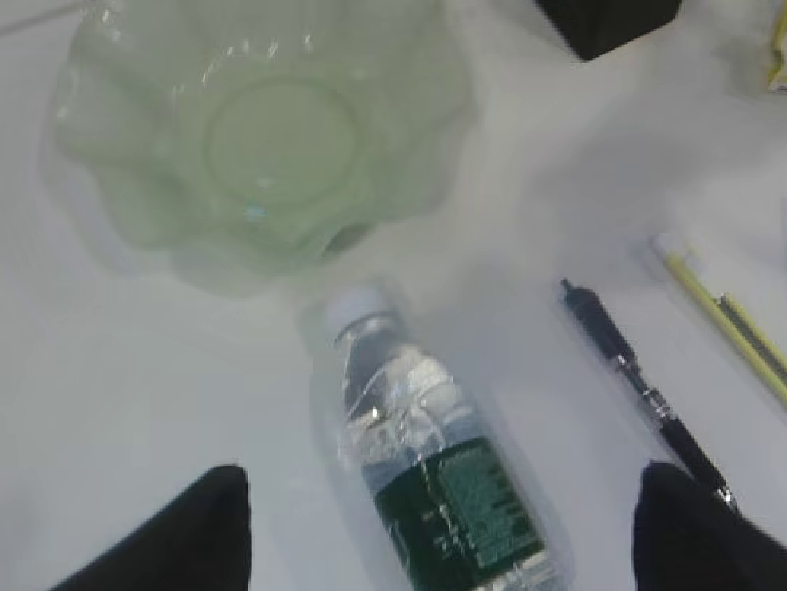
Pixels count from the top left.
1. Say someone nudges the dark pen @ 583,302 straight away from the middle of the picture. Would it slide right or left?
right
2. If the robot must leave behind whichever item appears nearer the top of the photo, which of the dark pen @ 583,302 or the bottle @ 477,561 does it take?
the bottle
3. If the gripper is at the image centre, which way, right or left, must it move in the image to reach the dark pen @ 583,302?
right
